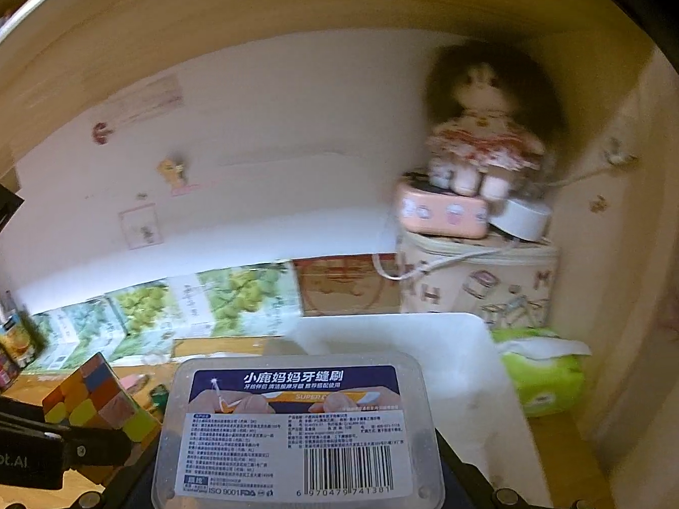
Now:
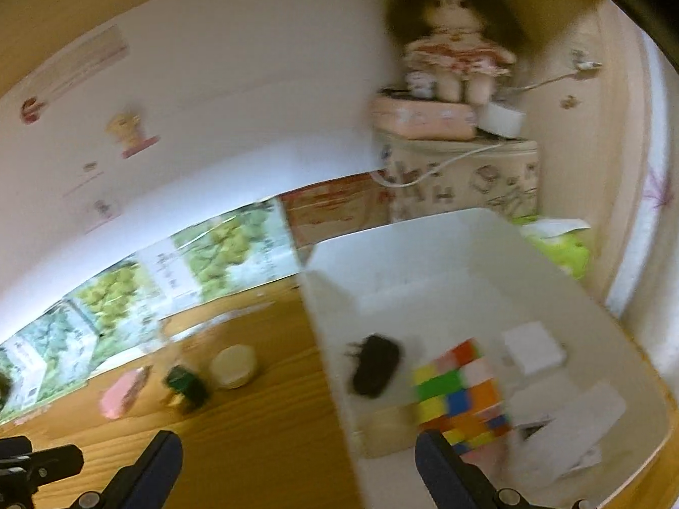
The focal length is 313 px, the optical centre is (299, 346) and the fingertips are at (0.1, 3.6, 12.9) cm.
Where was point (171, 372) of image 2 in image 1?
[157, 387]
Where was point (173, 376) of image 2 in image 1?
[156, 392]
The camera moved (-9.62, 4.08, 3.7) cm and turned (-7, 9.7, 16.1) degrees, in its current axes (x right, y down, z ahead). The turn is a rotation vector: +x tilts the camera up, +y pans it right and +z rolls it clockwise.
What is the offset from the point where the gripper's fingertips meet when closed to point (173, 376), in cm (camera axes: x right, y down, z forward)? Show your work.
In image 1: (156, 392)
Lens distortion: too large to triangulate
Depth by eye ~ 30.5 cm
Right of the camera ~ -13.0 cm
Down from the camera ~ 3.2 cm
From the fingertips = (right, down, depth) - fingertips = (-13.0, 3.2, 30.5) - (0.1, 3.6, 12.9) = (-13.1, -0.4, 17.6) cm
Between the fingers? no
